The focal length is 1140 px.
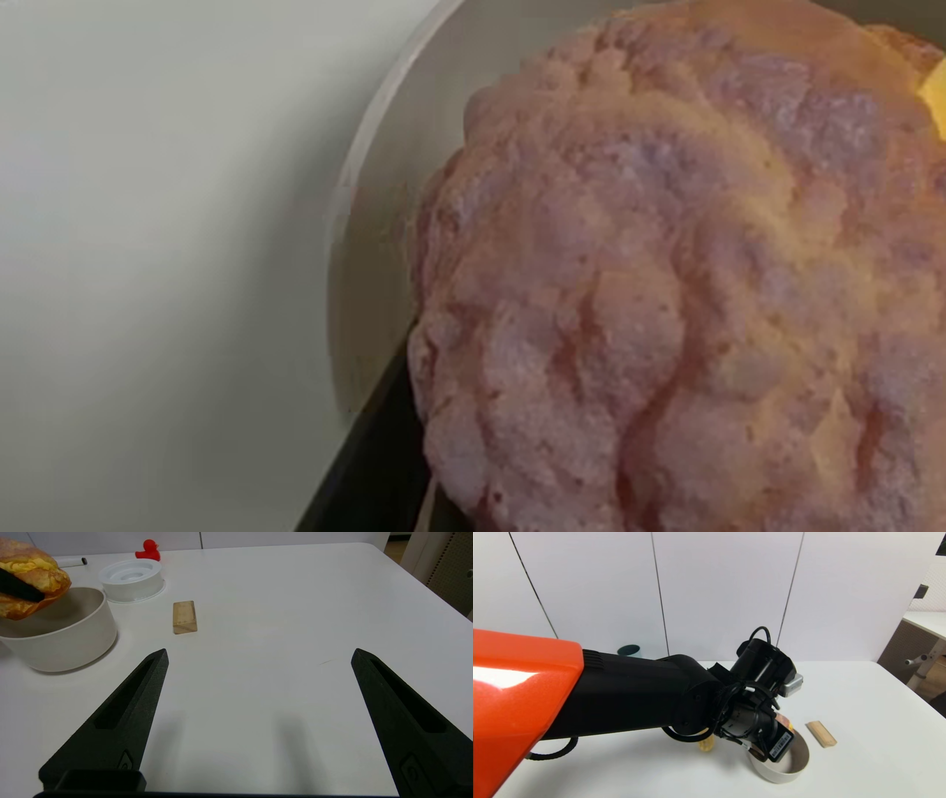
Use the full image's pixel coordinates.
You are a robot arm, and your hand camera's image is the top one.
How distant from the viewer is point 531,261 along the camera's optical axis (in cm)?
8.2

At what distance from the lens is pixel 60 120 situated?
0.217 m

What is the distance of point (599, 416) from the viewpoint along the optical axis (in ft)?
0.261

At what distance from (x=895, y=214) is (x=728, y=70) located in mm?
17

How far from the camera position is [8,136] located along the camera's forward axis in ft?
0.714

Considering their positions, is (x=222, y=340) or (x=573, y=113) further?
(x=222, y=340)

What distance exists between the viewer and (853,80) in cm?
8.4

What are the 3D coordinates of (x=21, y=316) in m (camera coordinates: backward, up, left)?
(-0.215, -0.009, 0.079)

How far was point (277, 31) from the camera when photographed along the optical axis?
21.7 cm

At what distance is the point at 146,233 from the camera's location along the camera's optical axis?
0.214 meters

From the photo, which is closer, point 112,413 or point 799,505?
point 799,505

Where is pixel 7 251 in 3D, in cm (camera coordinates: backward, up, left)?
(-21.6, 0.2, 8.2)

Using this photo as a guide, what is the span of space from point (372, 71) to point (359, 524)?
13.7 cm

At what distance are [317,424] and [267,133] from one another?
0.054 metres

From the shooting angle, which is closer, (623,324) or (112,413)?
(623,324)

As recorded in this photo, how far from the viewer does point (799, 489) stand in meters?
0.075

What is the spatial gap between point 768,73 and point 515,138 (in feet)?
0.066
